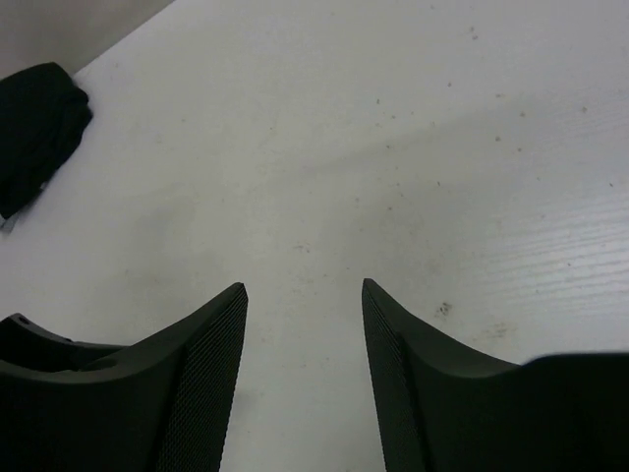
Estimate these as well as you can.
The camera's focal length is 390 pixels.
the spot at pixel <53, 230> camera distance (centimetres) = 52.5
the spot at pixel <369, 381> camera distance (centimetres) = 24.1
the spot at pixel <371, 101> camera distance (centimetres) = 29.2
